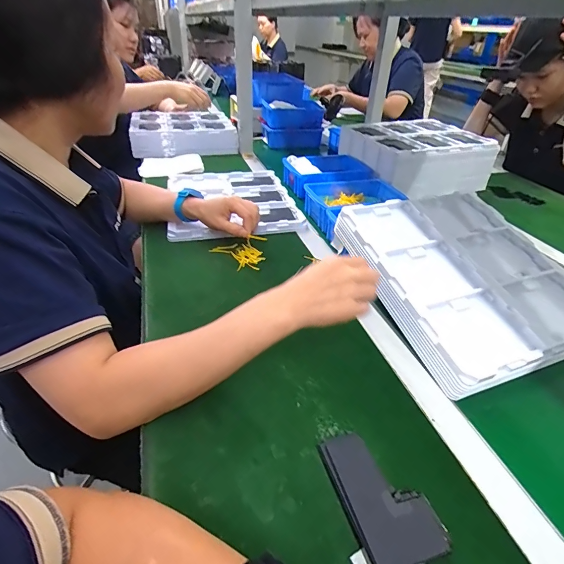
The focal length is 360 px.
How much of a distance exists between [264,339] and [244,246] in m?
0.31

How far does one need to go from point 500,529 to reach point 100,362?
0.40 m

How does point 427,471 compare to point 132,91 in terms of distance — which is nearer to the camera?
point 427,471

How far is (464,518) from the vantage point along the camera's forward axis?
318mm

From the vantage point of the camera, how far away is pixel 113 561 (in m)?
0.23

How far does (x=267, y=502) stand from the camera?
322 mm

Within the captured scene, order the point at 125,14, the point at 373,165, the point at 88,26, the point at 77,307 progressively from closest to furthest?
the point at 77,307
the point at 88,26
the point at 373,165
the point at 125,14

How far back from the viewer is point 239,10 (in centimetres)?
96.8

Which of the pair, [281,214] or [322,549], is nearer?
[322,549]

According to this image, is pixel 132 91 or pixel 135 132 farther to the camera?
pixel 135 132

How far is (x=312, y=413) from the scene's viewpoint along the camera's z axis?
0.39 metres

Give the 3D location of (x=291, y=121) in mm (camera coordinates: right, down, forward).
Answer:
(32, -525, 1167)

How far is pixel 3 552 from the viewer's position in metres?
0.20

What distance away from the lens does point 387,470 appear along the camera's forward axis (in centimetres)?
34.9

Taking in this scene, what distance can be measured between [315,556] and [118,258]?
17.99 inches

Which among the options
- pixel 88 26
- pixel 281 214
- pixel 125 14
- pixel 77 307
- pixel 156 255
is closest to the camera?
pixel 77 307

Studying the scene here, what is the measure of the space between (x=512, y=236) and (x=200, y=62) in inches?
97.18

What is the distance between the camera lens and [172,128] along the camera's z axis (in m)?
1.11

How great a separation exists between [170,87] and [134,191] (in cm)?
48.3

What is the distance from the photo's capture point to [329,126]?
1238 mm

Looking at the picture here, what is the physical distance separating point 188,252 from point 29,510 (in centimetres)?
45.7

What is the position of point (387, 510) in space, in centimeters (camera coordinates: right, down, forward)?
(9.0, 19.4, 30.3)

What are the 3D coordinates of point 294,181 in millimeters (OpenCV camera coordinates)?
(32, -252, 892)
